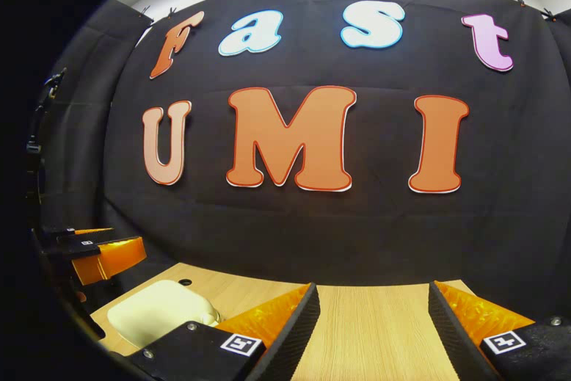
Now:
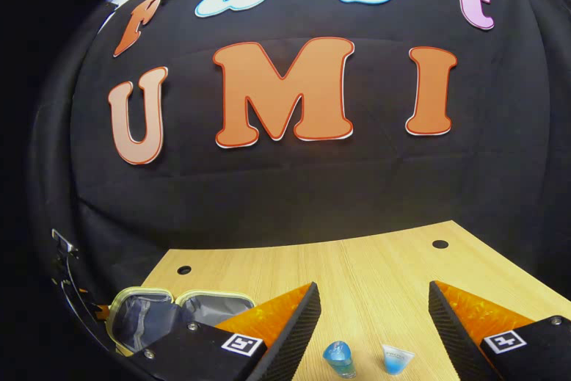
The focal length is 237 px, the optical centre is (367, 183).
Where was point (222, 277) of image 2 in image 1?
[217, 296]
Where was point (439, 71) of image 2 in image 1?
[447, 123]
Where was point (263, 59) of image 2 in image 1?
[271, 105]
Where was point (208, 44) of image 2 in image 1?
[226, 84]
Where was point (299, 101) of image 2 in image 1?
[300, 151]
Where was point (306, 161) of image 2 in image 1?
[306, 209]
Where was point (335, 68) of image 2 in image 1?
[336, 120]
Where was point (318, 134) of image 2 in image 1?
[318, 185]
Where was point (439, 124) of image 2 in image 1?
[446, 181]
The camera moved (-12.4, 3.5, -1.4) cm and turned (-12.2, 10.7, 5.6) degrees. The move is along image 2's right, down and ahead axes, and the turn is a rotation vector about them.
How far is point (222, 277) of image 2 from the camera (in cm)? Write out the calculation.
Match in image 1: (217, 296)
Lens distortion: too large to triangulate
Estimated depth ≈ 53.5 cm
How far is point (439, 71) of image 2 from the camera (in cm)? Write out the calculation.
Match in image 1: (447, 123)
Lens distortion: too large to triangulate
Estimated depth ≈ 61.2 cm
